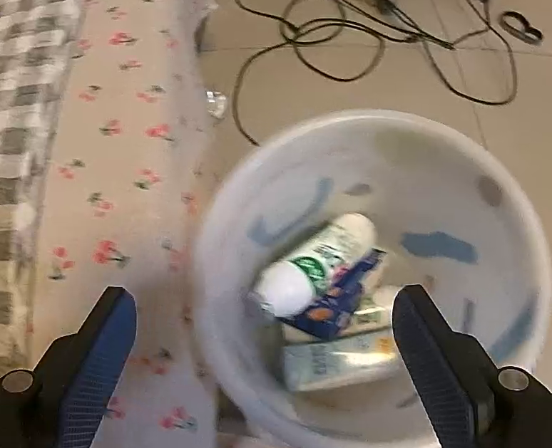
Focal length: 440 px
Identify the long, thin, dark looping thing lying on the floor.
It looks like a black cable or cord.
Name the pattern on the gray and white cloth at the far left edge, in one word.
Checkered
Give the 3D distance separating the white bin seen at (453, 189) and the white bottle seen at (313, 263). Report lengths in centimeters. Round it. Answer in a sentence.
Measured point to point, the white bin seen at (453, 189) and the white bottle seen at (313, 263) are 10 cm apart.
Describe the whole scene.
A round white container holding a bottle and some small packages sits on a beige tiled floor. Fabric with a small red floral print is on the left, and a tangled black cable lies on the floor behind the container. Two dark gripper fingers reach in from the bottom corners.
